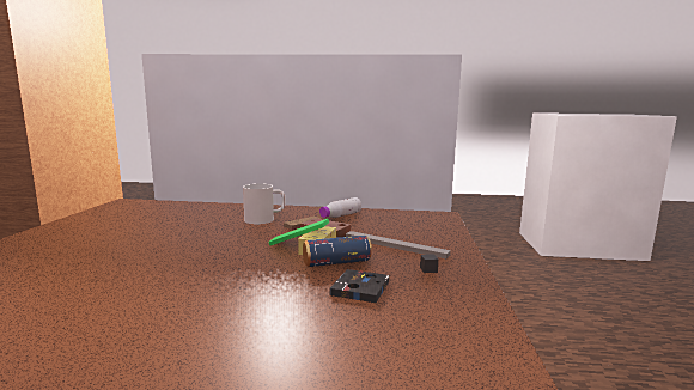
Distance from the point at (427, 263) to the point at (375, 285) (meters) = 0.143
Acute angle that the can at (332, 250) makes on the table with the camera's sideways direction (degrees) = 18
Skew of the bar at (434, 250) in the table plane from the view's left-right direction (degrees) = 32
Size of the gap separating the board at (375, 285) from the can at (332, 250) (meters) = 0.045
